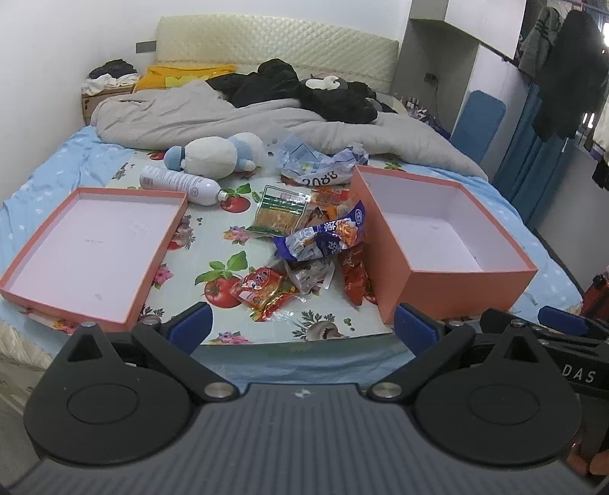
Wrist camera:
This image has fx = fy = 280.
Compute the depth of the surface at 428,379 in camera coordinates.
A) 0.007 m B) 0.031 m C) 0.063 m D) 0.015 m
C) 0.063 m
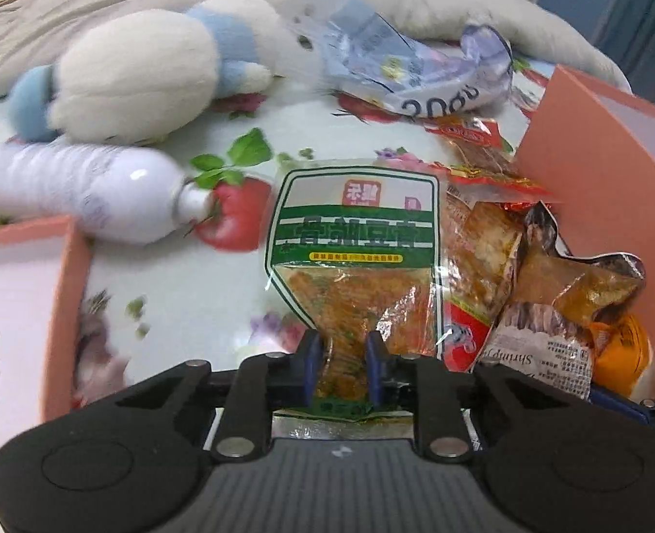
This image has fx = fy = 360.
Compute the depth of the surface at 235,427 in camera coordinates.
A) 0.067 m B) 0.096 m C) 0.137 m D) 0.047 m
A) 0.067 m
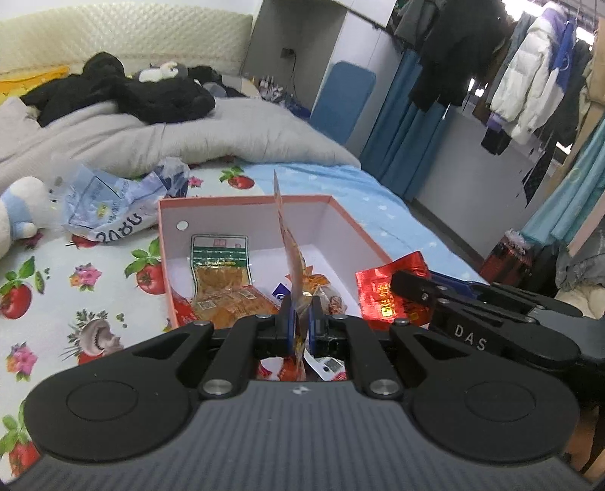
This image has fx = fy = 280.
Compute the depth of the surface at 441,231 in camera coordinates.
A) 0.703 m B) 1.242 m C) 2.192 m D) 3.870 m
C) 2.192 m
